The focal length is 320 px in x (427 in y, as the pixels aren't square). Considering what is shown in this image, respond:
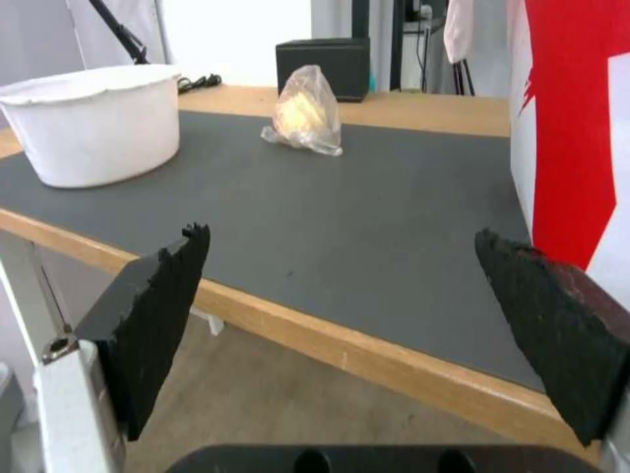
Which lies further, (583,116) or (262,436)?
(262,436)

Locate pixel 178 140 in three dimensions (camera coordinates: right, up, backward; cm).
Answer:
(-21.5, 11.0, -49.6)

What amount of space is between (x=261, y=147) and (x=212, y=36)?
24.47 inches

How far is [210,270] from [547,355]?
0.26 metres

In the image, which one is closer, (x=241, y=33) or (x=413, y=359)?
(x=413, y=359)

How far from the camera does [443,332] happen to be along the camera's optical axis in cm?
22.1

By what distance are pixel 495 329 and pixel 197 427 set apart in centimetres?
106.9

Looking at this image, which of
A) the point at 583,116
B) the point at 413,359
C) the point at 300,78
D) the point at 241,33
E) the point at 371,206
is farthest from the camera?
the point at 241,33

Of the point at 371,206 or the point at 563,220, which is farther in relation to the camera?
the point at 371,206

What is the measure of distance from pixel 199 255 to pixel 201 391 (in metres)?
1.18

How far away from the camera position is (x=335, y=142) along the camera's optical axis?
471 mm

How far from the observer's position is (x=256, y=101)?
792mm

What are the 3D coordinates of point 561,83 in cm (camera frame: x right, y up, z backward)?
(13.6, 6.3, -17.6)

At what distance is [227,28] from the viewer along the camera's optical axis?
953 millimetres

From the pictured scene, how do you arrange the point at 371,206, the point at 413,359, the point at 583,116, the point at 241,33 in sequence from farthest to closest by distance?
1. the point at 241,33
2. the point at 371,206
3. the point at 413,359
4. the point at 583,116

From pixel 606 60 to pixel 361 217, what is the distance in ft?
0.70

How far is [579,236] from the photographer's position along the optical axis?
0.18 metres

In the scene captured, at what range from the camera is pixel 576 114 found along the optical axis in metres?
0.17

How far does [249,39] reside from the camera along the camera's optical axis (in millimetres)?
934

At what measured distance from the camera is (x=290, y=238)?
0.32 metres

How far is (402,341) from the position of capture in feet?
0.71

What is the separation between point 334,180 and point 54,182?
0.38 metres

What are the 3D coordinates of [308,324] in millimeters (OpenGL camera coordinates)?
(-6, -50, -235)
